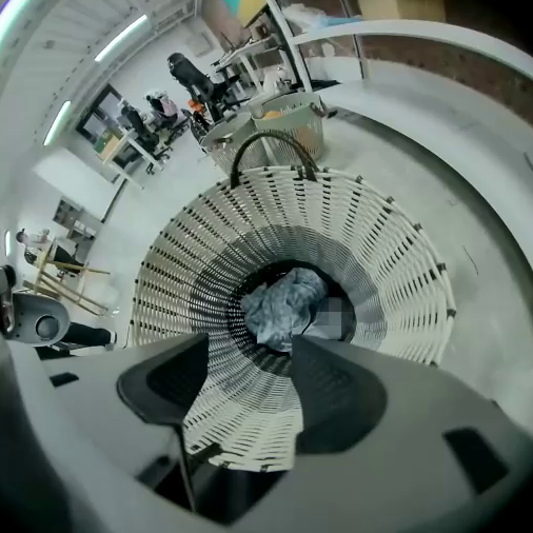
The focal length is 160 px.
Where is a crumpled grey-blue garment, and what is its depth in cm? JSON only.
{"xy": [284, 306], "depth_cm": 43.6}
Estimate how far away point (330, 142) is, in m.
0.759
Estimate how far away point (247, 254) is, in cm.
41.7
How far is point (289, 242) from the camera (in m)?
0.372
